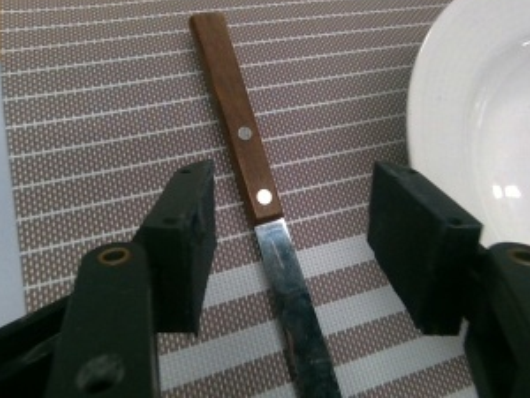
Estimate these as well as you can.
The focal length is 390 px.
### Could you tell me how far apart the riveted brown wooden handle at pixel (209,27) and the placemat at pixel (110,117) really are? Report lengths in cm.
Approximately 6.1 cm.

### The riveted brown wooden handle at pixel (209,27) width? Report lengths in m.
Approximately 0.013 m.

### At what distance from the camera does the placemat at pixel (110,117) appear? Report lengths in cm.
Approximately 16.5 cm.

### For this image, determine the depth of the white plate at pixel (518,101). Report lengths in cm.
Approximately 18.8 cm.

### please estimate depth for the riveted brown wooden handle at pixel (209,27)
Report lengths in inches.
Approximately 6.9 in.

